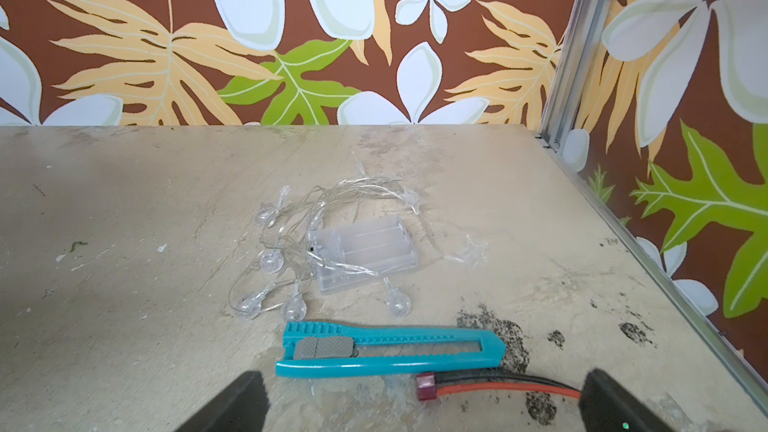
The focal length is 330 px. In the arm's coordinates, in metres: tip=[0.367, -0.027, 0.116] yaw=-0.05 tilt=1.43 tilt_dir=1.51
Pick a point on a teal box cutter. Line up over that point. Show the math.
Teal box cutter: pixel (322, 345)
Where the gripper would land: below the picture
Offset right in the picture: about -0.057 m
Offset up in the picture: about 0.068 m
Picture right, in the arm's axes = (cos(yaw), sin(yaw)) = (cos(-0.05), sin(-0.05)) = (0.999, -0.050)
Picture up, in the arm's axes = (-sin(yaw), cos(yaw)) = (0.050, 0.999)
Move = offset right * picture right + offset up * picture up = -0.057 * (0.999, -0.050) + 0.068 * (0.050, 0.999) = (-0.054, 0.071) m
Goal = tip + move = (0.367, -0.027) + (-0.054, 0.071) = (0.313, 0.044) m
Length of the move = sqrt((-0.054)^2 + 0.071^2) = 0.089 m
Already lined up (within 0.02 m)? 0.089 >= 0.02, so no
